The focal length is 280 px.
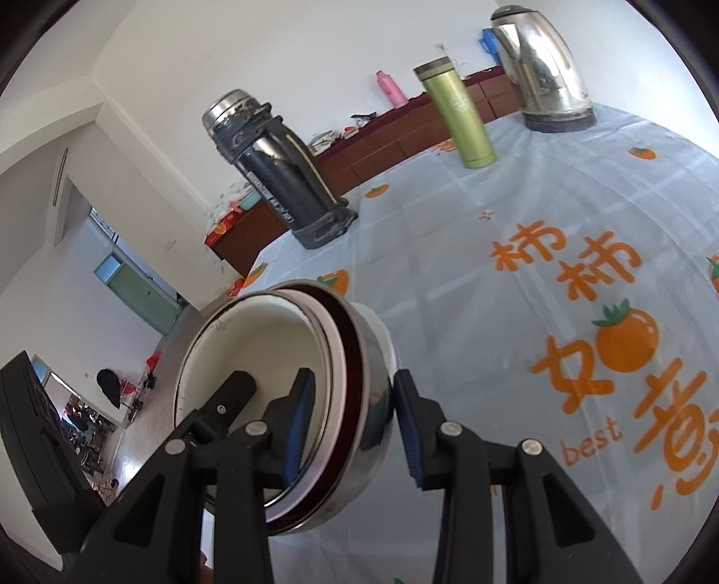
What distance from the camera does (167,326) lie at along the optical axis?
17.012 feet

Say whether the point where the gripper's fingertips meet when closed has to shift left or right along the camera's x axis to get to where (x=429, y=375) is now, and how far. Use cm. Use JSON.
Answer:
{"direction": "right", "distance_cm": 5.9}

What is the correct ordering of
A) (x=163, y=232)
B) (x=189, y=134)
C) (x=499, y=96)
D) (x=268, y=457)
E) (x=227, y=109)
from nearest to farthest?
(x=268, y=457), (x=227, y=109), (x=499, y=96), (x=189, y=134), (x=163, y=232)

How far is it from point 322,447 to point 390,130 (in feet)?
7.155

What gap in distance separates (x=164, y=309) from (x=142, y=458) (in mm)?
3796

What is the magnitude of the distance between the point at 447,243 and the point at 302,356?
8.78 inches

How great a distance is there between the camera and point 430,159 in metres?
0.494

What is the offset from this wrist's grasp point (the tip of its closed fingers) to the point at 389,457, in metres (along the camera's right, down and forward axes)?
(0.026, 0.070, 0.045)

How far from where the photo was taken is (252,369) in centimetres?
15.5

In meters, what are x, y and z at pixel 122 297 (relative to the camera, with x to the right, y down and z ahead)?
(-4.899, -0.224, 4.364)

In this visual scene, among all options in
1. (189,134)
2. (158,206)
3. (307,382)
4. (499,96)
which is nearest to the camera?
(307,382)

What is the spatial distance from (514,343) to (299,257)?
1.426ft

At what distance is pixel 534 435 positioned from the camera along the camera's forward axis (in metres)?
0.125

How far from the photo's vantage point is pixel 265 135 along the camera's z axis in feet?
1.193

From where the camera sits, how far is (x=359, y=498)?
6.40 inches

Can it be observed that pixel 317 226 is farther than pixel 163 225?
No

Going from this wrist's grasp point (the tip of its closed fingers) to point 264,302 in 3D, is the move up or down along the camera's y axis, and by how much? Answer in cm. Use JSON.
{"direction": "up", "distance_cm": 3.9}

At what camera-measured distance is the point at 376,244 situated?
382mm

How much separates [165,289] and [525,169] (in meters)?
6.628

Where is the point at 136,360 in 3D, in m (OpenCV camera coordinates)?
(-4.071, 1.010, 3.983)

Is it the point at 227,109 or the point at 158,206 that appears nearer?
the point at 227,109

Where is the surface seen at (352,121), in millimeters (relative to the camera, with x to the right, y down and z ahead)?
(8, -1621, 2011)

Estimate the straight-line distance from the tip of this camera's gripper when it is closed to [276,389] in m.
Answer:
0.049

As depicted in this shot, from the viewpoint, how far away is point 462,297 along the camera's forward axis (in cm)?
23.1

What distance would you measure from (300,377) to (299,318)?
36mm

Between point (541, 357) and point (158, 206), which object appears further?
point (158, 206)

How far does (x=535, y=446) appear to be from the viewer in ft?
0.204
